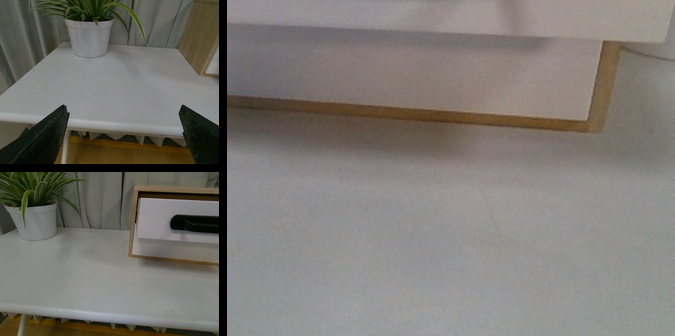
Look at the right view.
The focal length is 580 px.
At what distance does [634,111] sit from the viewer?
0.444 m

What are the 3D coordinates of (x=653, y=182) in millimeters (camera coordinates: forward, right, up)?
(372, 126, -8)

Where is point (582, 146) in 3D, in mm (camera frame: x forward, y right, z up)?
(401, 89, 16)

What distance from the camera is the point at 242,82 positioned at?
1.334ft

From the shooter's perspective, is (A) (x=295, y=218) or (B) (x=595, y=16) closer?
(B) (x=595, y=16)

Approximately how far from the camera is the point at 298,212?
0.328m

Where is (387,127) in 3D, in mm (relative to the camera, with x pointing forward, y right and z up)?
(406, -45, 29)

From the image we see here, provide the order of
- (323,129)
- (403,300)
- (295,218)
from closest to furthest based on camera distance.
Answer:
(403,300) → (295,218) → (323,129)

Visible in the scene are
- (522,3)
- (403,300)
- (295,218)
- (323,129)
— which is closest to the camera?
(522,3)

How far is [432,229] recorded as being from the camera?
324mm

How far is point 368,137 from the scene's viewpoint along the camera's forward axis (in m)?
0.394

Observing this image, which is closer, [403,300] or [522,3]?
[522,3]

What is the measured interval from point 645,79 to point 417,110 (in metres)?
0.202

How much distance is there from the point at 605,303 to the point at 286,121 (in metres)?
0.244

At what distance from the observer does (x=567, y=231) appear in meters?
0.330

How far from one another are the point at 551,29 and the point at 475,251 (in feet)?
0.410

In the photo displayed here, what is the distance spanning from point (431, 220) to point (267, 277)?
9.5cm

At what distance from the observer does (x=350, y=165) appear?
368 millimetres

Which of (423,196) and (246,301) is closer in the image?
(246,301)

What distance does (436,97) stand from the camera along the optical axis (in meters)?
0.410

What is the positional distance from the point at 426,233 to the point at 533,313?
7.3cm

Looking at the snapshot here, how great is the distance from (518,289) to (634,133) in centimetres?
17.9

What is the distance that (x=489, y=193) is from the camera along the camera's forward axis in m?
0.353
